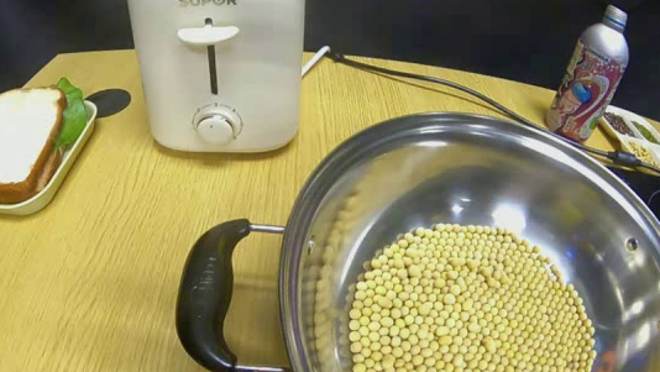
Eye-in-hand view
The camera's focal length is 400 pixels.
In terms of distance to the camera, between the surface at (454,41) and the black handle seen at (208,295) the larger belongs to the surface at (454,41).
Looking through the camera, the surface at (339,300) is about 207mm away.
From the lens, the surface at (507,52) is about 546mm away.
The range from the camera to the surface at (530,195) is 260mm.
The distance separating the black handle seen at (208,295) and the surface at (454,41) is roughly 550mm.
